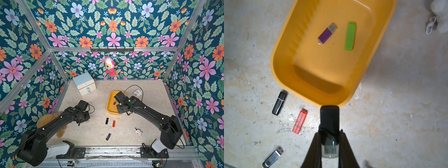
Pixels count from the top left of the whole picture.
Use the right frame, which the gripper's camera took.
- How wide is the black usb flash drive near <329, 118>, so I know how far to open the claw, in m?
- around 0.018 meters
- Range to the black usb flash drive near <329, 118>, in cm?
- around 8.1 centimeters
